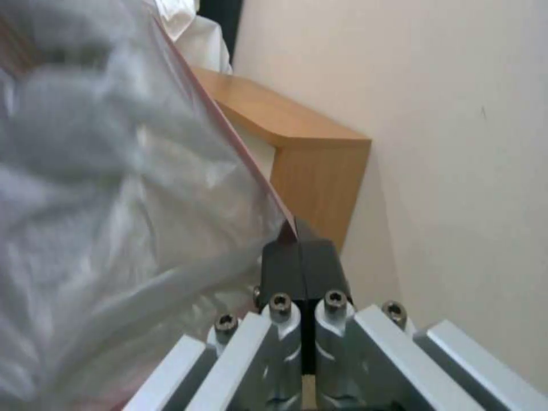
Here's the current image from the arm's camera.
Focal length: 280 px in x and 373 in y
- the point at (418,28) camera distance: 539 mm
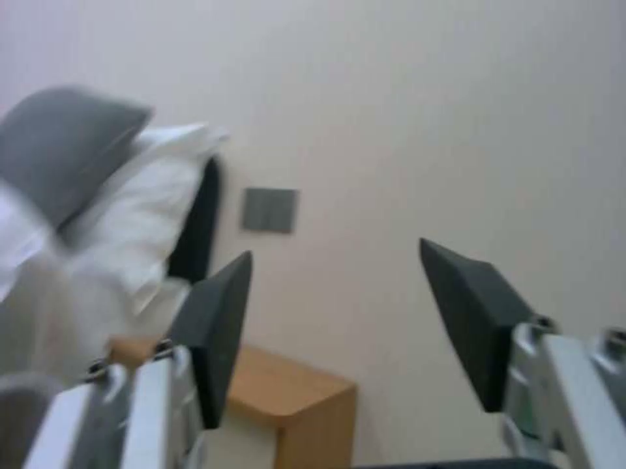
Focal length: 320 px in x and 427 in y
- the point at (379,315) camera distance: 715 mm
